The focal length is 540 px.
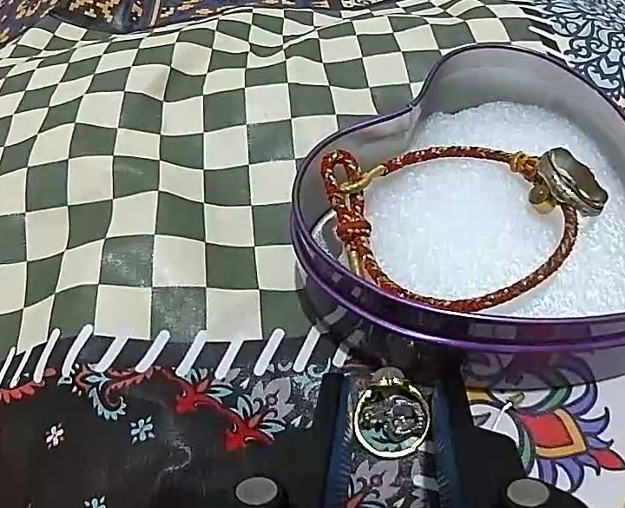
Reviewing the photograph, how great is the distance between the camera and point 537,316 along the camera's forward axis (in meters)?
0.108

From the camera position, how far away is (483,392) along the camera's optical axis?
0.411ft

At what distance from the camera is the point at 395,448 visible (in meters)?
0.119

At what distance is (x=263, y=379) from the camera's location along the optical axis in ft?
0.430

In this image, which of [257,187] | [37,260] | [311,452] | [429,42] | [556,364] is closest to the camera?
[311,452]

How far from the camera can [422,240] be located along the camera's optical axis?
0.421 ft

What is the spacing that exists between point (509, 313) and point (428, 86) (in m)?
0.069

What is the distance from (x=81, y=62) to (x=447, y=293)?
162 mm

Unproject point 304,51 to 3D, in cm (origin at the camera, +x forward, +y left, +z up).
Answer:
(19.3, 0.5, 7.6)

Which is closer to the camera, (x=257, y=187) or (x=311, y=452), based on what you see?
(x=311, y=452)

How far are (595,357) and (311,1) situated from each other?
0.785 feet

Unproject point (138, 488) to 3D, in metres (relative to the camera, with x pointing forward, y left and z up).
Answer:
(0.107, 0.041, -0.052)

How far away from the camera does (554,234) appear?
12.2 cm

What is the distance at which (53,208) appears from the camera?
0.149 metres

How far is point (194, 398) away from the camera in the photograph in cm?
12.4

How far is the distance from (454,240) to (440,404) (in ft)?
0.133

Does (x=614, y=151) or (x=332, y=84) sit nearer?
(x=614, y=151)

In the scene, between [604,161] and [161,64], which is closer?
[604,161]

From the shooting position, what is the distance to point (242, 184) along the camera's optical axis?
6.53 inches

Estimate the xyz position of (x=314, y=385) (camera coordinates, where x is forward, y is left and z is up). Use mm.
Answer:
(130, 0, -32)

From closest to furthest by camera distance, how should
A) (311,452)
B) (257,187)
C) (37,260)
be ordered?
(311,452), (37,260), (257,187)

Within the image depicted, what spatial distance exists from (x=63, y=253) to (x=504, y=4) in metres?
0.197
